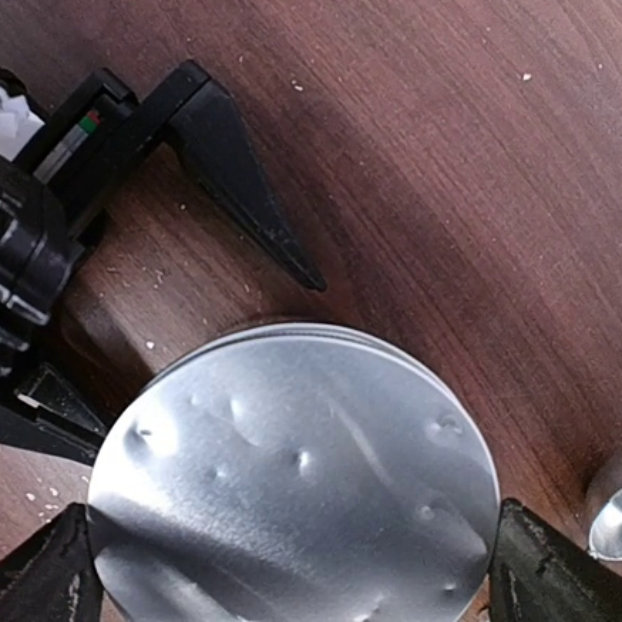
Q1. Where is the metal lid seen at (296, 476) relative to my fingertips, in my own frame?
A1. 0.0 inches to the right, 0.8 inches up, 0.0 inches forward

